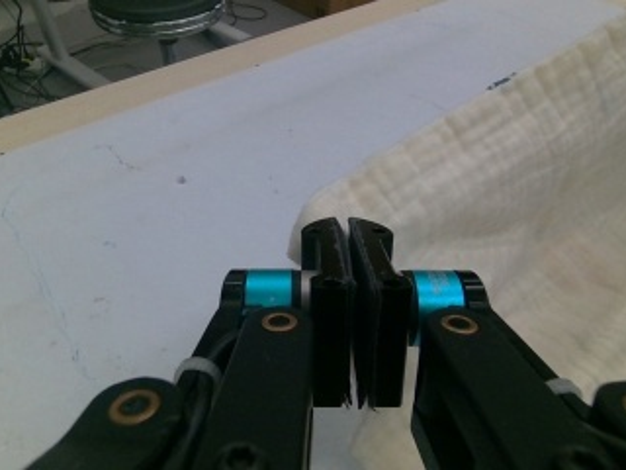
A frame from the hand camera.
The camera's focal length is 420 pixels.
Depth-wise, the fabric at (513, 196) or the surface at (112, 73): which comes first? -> the fabric at (513, 196)
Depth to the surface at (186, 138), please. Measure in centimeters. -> Roughly 28.8 cm from the viewpoint.
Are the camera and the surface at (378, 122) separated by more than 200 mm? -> yes
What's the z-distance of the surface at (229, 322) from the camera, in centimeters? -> About 7.9 cm.
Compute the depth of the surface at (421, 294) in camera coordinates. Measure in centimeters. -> The camera is 8.1 cm from the surface at (421, 294).
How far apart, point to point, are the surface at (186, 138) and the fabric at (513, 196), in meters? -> That's roughly 0.207 m.
